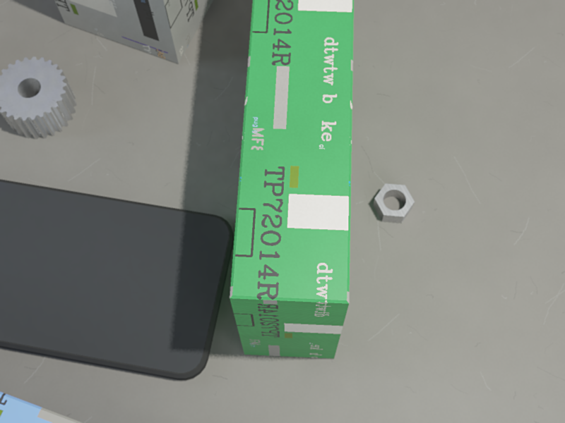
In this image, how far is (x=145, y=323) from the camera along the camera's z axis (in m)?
0.335

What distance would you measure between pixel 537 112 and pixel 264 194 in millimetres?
183

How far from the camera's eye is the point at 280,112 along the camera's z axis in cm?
27.9

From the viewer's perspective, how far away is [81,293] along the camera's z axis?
340 mm

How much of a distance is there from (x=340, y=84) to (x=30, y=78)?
0.169 metres

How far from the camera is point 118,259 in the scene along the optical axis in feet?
1.136

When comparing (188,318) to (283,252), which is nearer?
(283,252)

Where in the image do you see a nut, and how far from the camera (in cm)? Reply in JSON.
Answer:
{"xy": [397, 193], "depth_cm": 36.1}

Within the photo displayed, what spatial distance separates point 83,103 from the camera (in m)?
0.387

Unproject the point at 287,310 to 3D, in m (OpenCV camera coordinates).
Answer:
(0.002, 0.034, 0.264)

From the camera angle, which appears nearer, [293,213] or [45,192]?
[293,213]

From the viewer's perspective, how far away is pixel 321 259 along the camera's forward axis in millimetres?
257

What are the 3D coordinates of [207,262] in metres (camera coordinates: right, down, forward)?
(-0.034, 0.023, 0.345)

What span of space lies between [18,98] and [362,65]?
17.2 cm

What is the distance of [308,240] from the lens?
260 mm

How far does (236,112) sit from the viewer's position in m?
0.384

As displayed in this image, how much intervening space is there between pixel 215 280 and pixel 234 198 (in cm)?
4.5

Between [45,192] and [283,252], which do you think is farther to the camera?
[45,192]
